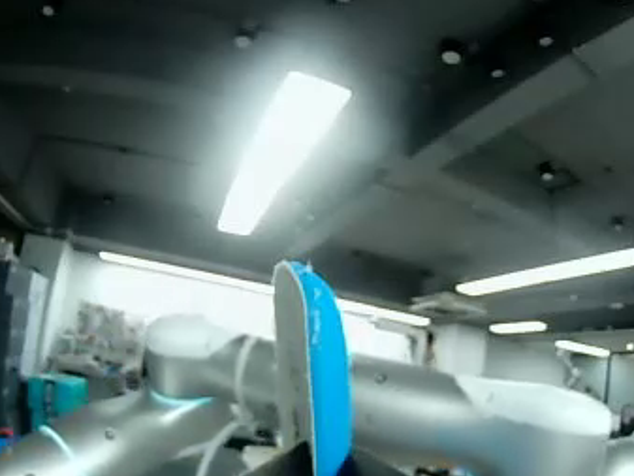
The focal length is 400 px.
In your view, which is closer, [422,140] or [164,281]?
[422,140]

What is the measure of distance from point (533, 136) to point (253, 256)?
11.789 ft

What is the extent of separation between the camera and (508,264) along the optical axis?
14.095ft

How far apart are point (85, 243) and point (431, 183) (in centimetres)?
440.0

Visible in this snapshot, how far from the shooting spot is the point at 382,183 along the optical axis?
9.766 ft

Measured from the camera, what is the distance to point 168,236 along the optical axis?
4901 mm

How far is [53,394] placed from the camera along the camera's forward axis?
1.47 m

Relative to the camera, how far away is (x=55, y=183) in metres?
4.42

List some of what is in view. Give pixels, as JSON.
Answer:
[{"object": "insole", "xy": [315, 350]}]

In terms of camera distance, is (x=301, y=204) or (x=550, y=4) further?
(x=301, y=204)

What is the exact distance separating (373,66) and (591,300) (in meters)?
4.78

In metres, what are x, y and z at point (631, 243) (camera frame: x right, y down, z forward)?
(3.390, -0.106, 3.344)

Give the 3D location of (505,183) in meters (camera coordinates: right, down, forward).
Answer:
(1.592, -0.516, 3.129)

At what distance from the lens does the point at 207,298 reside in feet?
16.46

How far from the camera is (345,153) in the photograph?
10.347 ft

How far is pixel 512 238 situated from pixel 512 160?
1.12 m

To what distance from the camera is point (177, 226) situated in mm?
4964
